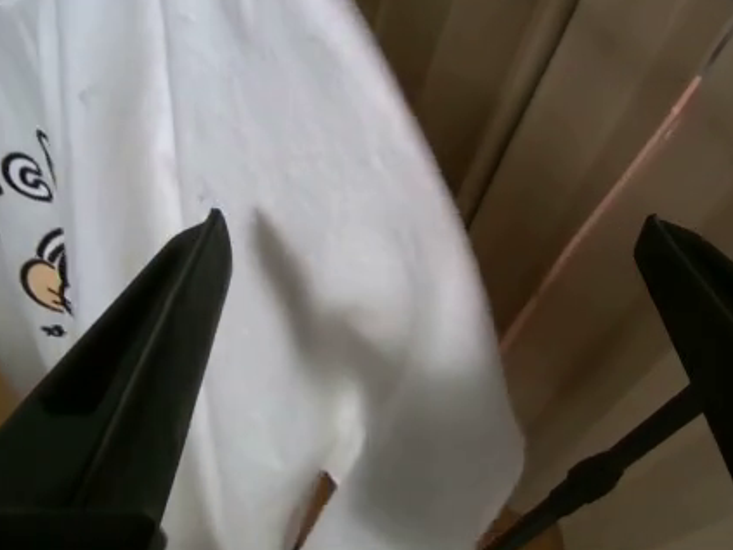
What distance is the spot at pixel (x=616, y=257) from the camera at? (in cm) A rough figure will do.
It's 85 cm away.
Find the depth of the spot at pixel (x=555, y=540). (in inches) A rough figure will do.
About 48 in from the camera.
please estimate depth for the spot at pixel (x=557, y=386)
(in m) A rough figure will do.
The camera is 1.09 m from the spot at pixel (x=557, y=386).
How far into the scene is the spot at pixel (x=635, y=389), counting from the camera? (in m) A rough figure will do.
The camera is 0.92 m from the spot at pixel (x=635, y=389).
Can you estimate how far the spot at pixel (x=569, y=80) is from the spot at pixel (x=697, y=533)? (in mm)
I'd say 806 mm.
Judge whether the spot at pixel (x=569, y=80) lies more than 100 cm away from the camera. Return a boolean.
false
